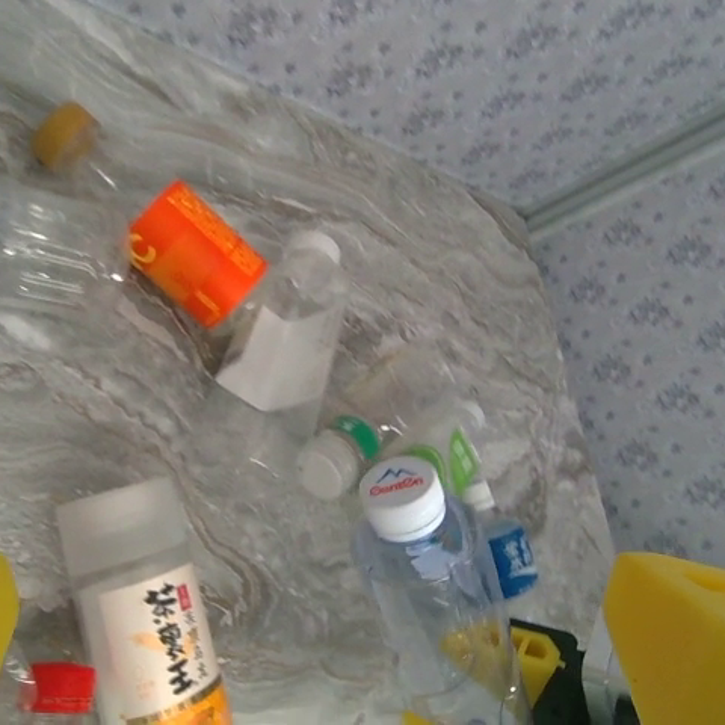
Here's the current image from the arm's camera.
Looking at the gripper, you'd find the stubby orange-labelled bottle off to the left in this shot.
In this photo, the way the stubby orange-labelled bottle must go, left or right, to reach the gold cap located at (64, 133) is left.
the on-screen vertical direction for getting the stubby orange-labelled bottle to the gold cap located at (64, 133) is up
